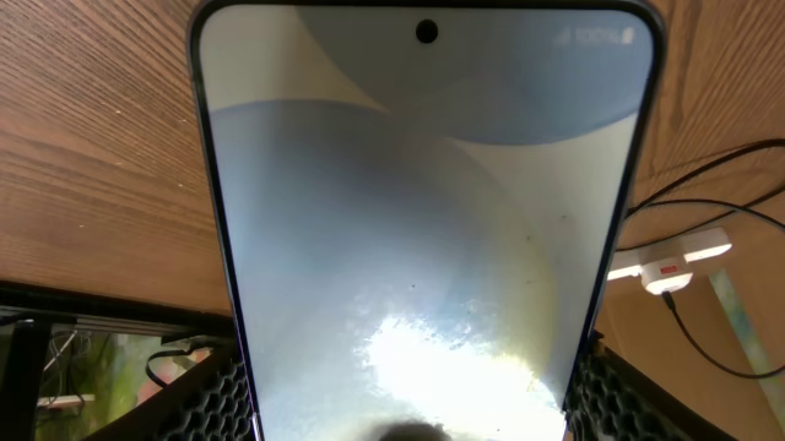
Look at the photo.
Work out how the tool tip must move in its own frame to touch the phone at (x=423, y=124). Round it. Spell it out. Right zero inches / up two inches / back zero inches.
